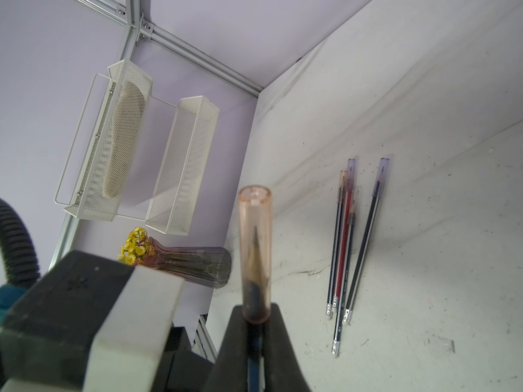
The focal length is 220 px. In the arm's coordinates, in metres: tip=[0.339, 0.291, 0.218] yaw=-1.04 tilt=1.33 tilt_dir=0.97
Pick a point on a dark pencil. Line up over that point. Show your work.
Dark pencil: at (382, 170)
Spot straight below the gripper: (255, 316)
Error right in the image ≈ -0.009 m, ignoring height (the point only appears right of the landing spot because of the viewpoint)
Error up in the image ≈ 0.166 m
Image right, in the arm's axes = (cos(yaw), sin(yaw)) = (cos(-1.04), sin(-1.04)) = (0.506, -0.862)
Image up, in the arm's axes = (-sin(yaw), cos(yaw)) = (0.862, 0.506)
Move = error right * image right + error up * image up = -0.009 * (0.506, -0.862) + 0.166 * (0.862, 0.506) = (0.139, 0.092) m
New position = tip + move = (0.339, 0.291) + (0.139, 0.092) = (0.478, 0.383) m
Length of the move = sqrt(0.139^2 + 0.092^2) = 0.167 m
Lined up already (within 0.02 m)? 0.167 >= 0.02, so no
